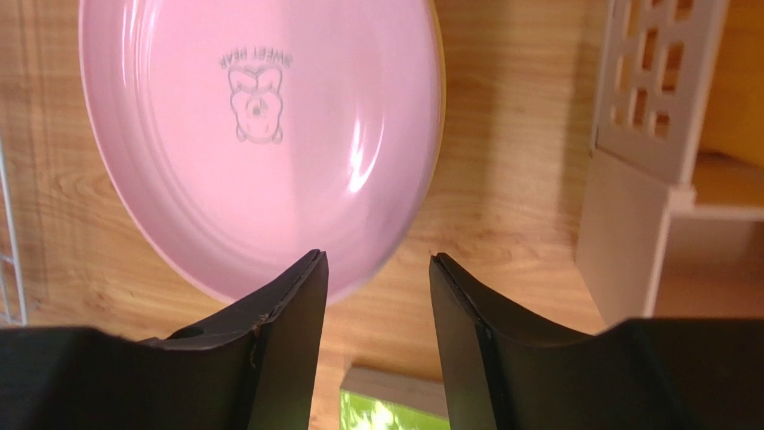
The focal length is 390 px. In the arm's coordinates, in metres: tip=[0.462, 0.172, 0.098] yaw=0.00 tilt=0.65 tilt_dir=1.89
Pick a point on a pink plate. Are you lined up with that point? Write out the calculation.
Pink plate: at (260, 135)
Going straight down, the gripper lands at: (387, 239)
Offset right in the image ≈ -0.073 m
Offset up in the image ≈ 0.044 m
Image right, in the arm's axes = (cos(yaw), sin(yaw)) = (cos(0.00), sin(0.00)) = (1.000, 0.000)
Image up, in the arm's axes = (-sin(yaw), cos(yaw)) = (0.000, 1.000)
Move = offset right * image right + offset up * image up = -0.073 * (1.000, 0.000) + 0.044 * (0.000, 1.000) = (-0.073, 0.044) m
Goal = tip + move = (0.462, 0.172) + (-0.073, 0.044) = (0.389, 0.216) m
Distance to move = sqrt((-0.073)^2 + 0.044^2) = 0.085 m
Lined up (within 0.02 m)? 0.085 >= 0.02, so no
